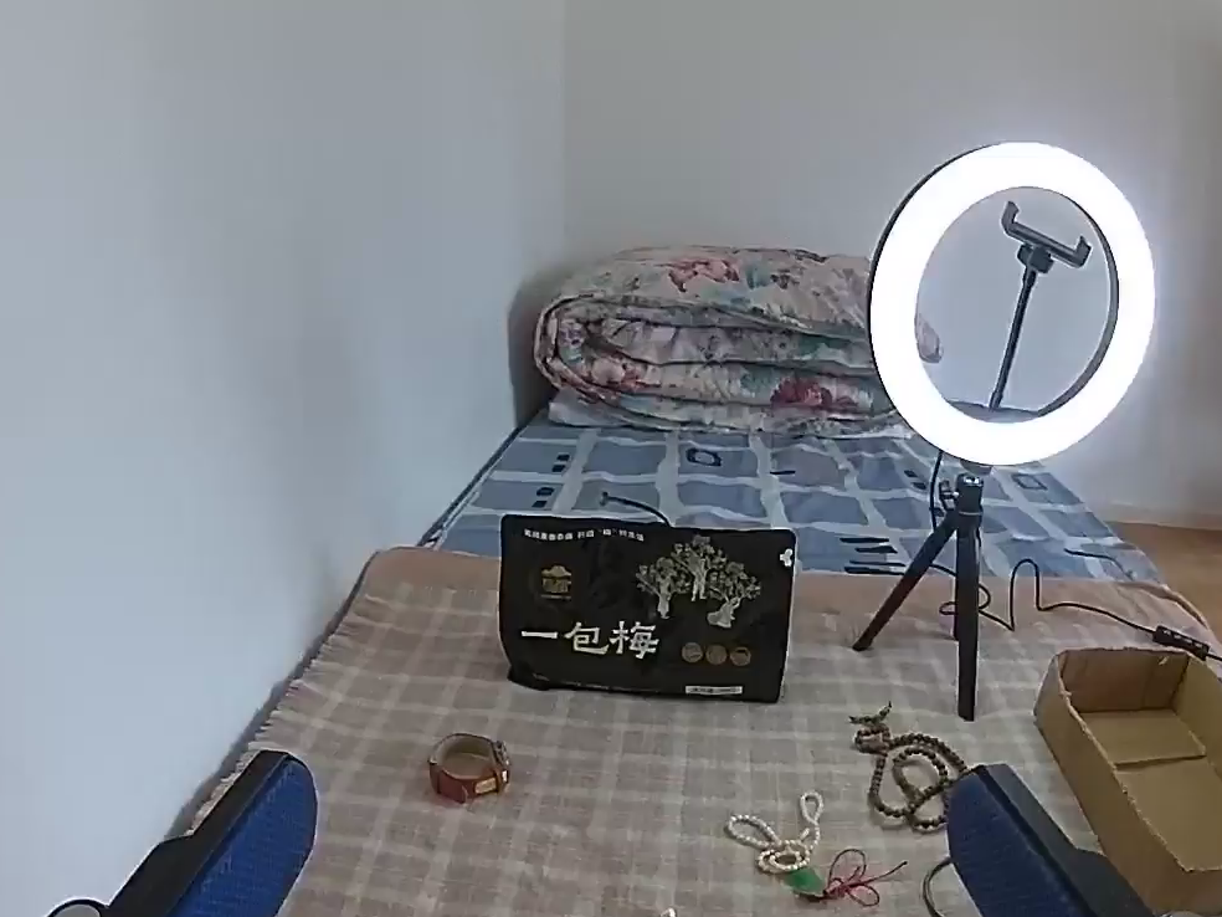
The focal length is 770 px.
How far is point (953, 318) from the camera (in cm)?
174.0
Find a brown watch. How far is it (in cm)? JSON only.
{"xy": [466, 768], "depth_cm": 51.4}
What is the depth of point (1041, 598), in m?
0.779
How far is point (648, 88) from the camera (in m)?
1.568
